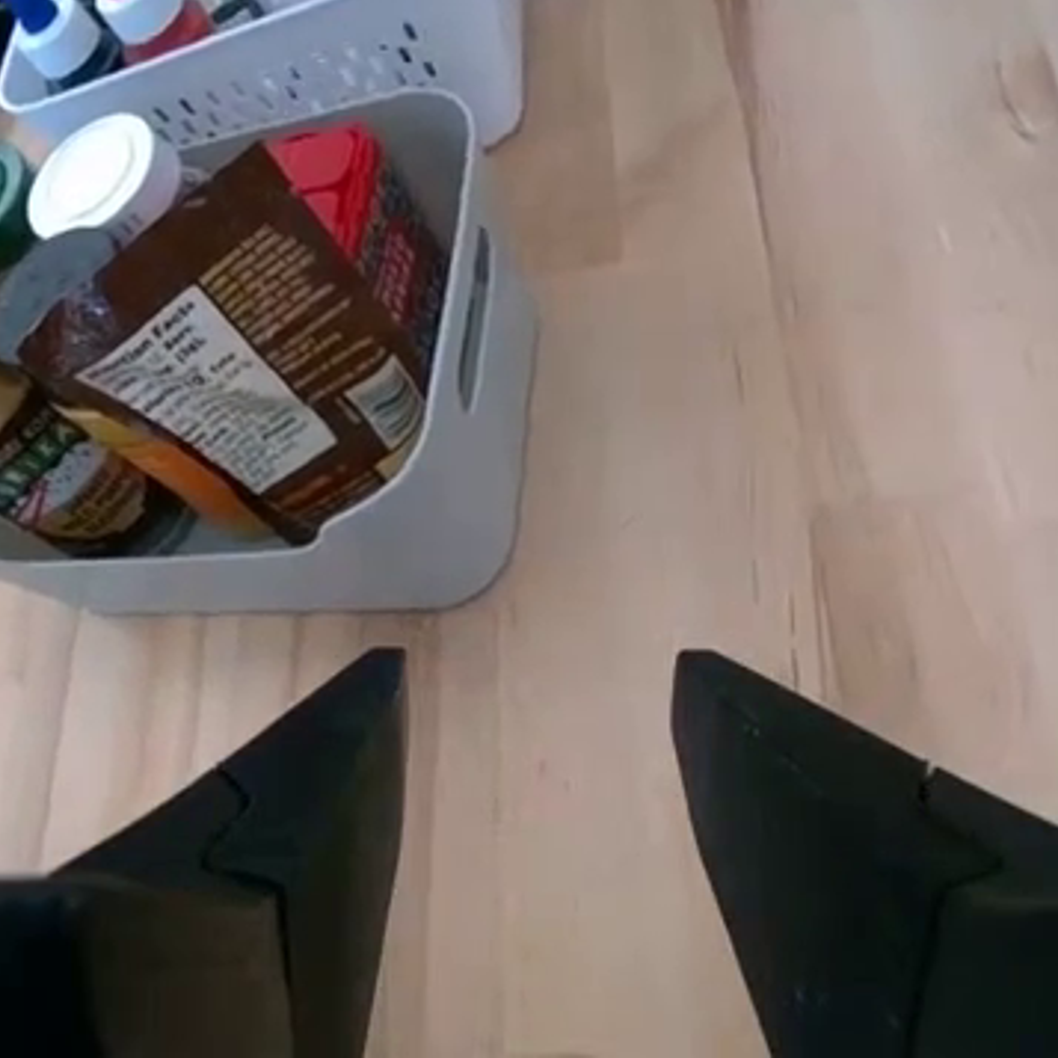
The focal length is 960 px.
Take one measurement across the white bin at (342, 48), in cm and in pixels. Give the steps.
Real size ≈ 19.6 cm
Opposite edges: (1, 68), (523, 68)
Size in pixels = 523 − 1 = 522 px
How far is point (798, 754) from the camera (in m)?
0.08
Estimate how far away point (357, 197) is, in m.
0.27
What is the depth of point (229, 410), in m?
0.26
